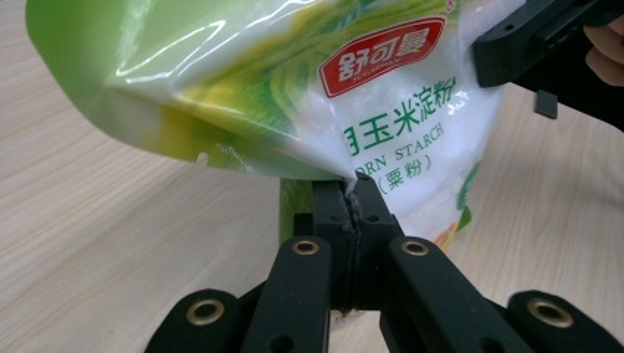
Input: I'm trying to tell which is farther from the camera, the spot at pixel (203, 88) or the spot at pixel (30, 280).
Output: The spot at pixel (30, 280)
Input: I'd like the distance from the camera to the spot at pixel (156, 227).
Output: Approx. 191 mm
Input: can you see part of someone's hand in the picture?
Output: yes, at the right edge
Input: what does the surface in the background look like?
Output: it's a pale, light wood-look surface with fine streaky grain lines.
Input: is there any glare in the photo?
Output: yeah, there are bright shiny reflections on the green part of the plastic packaging.
Input: Determine whether the bag at (295, 94) is positioned farther from the camera than the spot at pixel (80, 278). Return a boolean.
Output: False
Input: In terms of distance from the camera, by what margin does the spot at pixel (461, 266) exceed the spot at pixel (358, 189)?
Output: Approx. 105 mm
